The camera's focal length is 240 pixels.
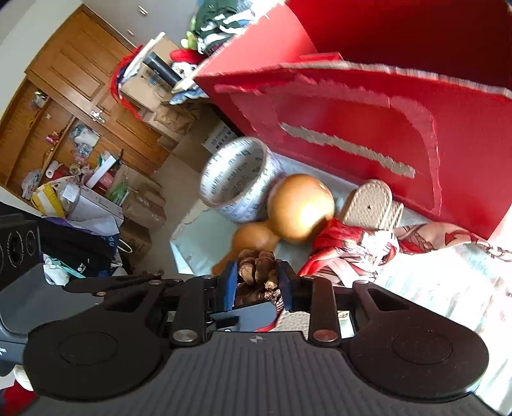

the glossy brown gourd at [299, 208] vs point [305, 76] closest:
Point [305, 76]
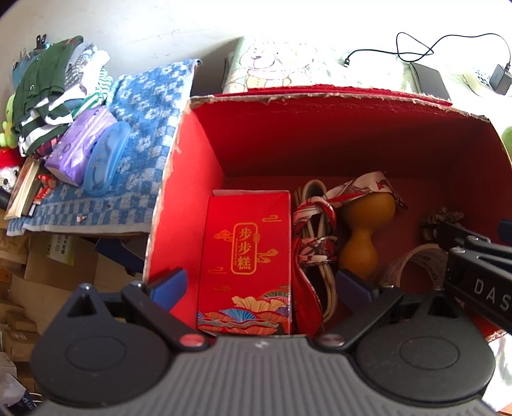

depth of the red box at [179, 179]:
168 millimeters
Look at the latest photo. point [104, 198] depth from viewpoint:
332 millimeters
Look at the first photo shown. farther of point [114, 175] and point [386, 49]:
Point [114, 175]
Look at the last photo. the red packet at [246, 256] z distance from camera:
207 millimeters
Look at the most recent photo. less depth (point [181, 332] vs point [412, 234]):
Point [181, 332]
